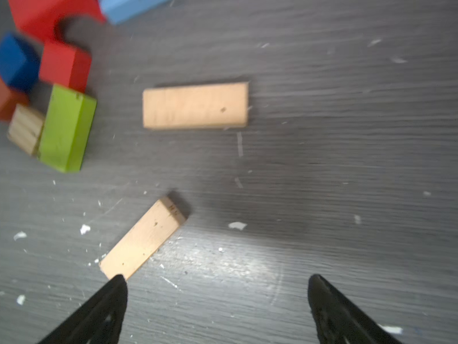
**Question:** How should I move — left/right, up/down — so the gripper aims at the short tan wooden block @ (207,105)?
1. 7mm to the left; 67mm up 2. 7mm to the left; 67mm down
**Answer:** 1. 7mm to the left; 67mm up

**Question:** Before grasping the red cube @ (66,61), what lateral and vertical alignment move is needed?
1. 118mm to the left; 92mm down 2. 118mm to the right; 92mm down 3. 118mm to the right; 92mm up 4. 118mm to the left; 92mm up
**Answer:** 4. 118mm to the left; 92mm up

**Question:** How far forward until the jaws are level with the short tan wooden block @ (207,105)?
1. 70mm 2. 149mm 3. 33mm
**Answer:** 1. 70mm

